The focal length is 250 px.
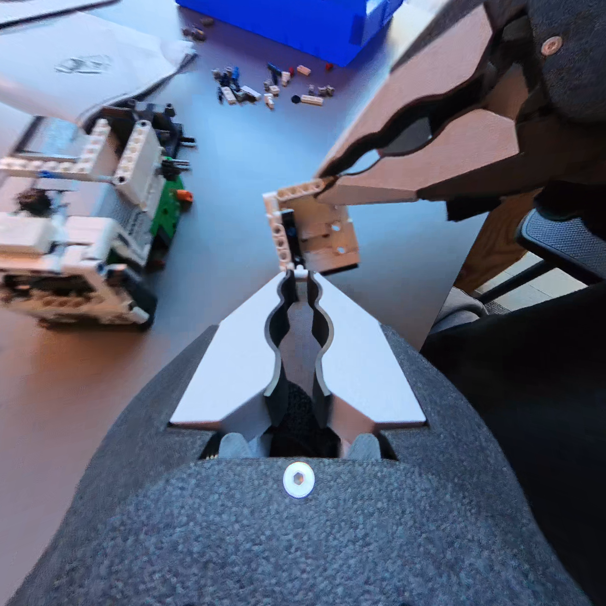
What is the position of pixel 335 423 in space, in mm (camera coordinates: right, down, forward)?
(9, 34, 73)

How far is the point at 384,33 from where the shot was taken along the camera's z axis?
1.192 feet

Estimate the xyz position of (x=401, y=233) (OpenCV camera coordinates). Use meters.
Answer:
(0.087, -0.061, 0.223)

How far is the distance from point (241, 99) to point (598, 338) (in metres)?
0.370

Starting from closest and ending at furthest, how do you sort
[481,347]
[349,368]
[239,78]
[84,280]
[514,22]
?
[349,368] → [514,22] → [84,280] → [481,347] → [239,78]

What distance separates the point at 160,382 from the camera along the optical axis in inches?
2.90

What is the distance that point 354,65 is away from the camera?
325 millimetres

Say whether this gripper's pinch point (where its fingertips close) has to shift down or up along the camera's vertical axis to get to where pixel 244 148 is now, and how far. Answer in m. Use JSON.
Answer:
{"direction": "up", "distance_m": 0.138}

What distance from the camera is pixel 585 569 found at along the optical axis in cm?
10.4

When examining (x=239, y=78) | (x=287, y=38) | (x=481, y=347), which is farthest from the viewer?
(x=287, y=38)

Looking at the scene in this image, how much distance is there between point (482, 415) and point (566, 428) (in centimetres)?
3.8

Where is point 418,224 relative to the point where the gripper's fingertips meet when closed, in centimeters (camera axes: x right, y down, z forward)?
(10.3, -5.6, 7.6)

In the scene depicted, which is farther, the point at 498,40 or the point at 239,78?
the point at 239,78

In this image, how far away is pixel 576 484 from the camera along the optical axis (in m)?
0.120

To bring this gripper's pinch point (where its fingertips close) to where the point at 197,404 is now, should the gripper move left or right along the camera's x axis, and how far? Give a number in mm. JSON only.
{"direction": "left", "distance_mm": 28}

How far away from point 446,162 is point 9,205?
0.721 ft

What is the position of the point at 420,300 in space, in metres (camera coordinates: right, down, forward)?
(0.092, -0.002, 0.198)

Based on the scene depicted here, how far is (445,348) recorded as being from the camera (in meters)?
0.217

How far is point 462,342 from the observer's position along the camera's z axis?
21.2 centimetres

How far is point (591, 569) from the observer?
103mm

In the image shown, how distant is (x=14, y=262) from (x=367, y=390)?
166mm

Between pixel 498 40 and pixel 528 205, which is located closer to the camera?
pixel 498 40

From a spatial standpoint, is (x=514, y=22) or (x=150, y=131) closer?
(x=514, y=22)

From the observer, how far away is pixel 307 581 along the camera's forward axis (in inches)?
1.51

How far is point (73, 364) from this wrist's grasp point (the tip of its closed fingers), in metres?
0.157

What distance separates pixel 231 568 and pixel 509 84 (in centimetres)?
19.5

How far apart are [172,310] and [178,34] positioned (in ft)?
1.264
